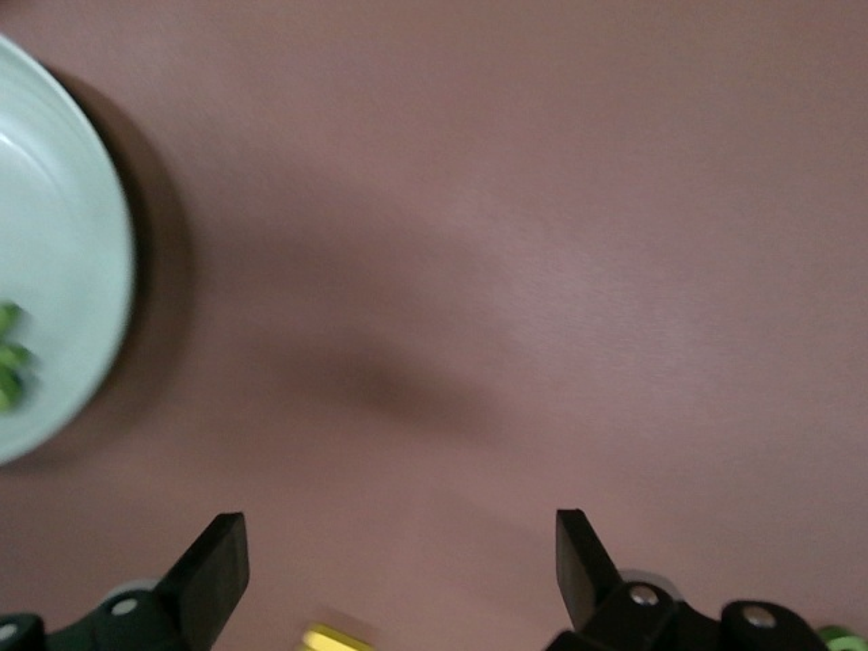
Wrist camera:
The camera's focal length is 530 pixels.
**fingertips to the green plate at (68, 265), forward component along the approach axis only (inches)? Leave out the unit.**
3.4

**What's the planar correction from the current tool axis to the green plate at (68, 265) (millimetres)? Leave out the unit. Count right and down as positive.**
[-157, -79]

